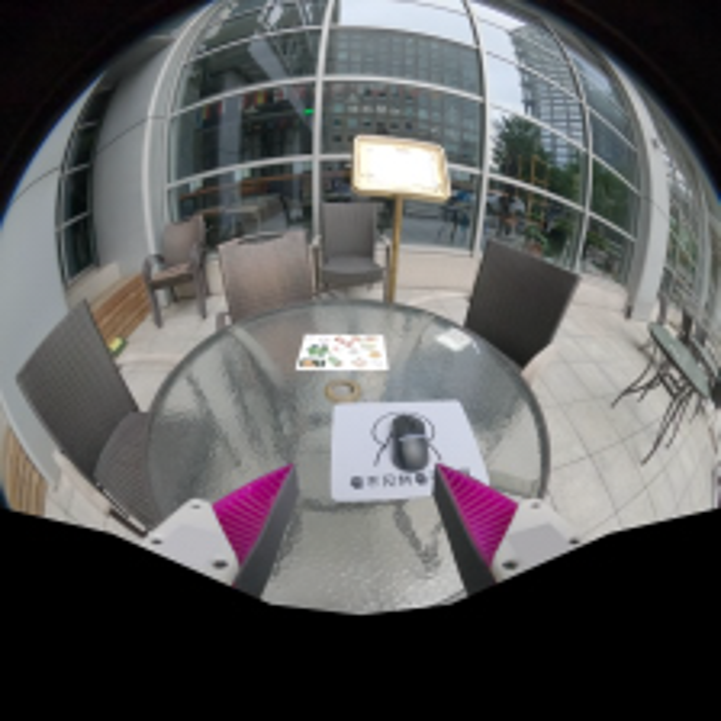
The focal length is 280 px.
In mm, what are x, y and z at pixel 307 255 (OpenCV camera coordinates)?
(-300, -578, 1480)

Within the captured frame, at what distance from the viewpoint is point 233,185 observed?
2.449 meters

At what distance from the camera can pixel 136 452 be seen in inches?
30.17

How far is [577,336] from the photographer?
2.419 m

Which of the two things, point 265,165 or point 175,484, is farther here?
point 265,165

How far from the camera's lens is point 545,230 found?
8.990ft

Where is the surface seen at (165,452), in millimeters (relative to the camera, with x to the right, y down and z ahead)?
(-386, 183, 433)

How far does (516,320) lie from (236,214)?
3005mm

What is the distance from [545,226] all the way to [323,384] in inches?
144.14

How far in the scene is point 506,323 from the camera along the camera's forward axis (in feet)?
4.054

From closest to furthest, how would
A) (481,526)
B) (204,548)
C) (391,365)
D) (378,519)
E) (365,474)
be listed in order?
(204,548), (481,526), (378,519), (365,474), (391,365)

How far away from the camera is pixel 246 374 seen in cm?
63.3

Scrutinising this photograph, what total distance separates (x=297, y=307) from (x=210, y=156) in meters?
2.846

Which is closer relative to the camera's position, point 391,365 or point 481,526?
point 481,526

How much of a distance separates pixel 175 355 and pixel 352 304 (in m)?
0.650

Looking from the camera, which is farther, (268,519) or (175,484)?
(175,484)

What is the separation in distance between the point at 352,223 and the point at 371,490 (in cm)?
247.0

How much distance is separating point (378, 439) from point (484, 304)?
43.02 inches

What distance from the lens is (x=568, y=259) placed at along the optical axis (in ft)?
9.662

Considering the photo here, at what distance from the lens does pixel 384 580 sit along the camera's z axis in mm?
289

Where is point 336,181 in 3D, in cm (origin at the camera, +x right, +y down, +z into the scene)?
(-26.0, -186.2, 252.2)

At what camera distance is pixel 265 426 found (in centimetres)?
51.1

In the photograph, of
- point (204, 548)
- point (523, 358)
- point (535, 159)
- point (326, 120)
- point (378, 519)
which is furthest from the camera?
point (535, 159)
